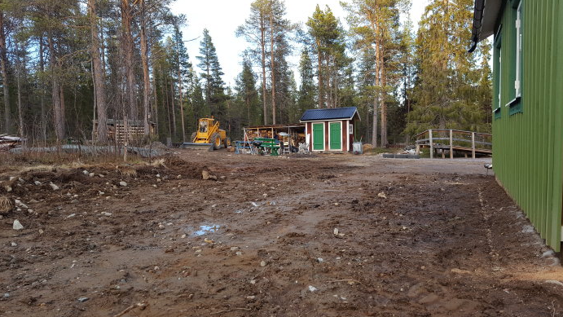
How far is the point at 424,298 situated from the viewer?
7.79 ft

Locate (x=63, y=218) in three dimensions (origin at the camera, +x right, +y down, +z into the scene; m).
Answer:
(-3.21, 0.89, 4.95)

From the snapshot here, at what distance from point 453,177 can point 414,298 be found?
7.85 meters

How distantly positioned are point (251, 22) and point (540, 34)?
99.6ft

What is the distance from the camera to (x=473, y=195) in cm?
630

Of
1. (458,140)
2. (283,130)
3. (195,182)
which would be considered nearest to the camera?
(195,182)

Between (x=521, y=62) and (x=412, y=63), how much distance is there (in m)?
25.3

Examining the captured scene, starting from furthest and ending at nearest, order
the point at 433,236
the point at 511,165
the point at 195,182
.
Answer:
1. the point at 195,182
2. the point at 511,165
3. the point at 433,236

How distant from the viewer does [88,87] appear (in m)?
33.1

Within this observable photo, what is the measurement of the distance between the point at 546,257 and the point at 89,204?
21.0 feet

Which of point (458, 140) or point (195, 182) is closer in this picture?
point (195, 182)

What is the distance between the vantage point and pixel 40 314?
7.52 ft

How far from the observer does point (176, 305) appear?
94.3 inches

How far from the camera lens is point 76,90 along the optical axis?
33496mm

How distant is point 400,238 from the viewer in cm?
387

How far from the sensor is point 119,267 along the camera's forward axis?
3169 millimetres

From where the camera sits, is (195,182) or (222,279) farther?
(195,182)

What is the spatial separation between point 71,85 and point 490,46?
26.2 m

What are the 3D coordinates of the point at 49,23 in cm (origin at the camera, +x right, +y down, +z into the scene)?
(-1261, -734, 1824)

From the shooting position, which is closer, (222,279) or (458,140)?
(222,279)

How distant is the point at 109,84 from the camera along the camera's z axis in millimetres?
16765

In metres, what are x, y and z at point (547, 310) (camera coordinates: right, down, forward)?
(1.64, 0.93, 2.07)

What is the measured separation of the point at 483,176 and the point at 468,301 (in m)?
8.10
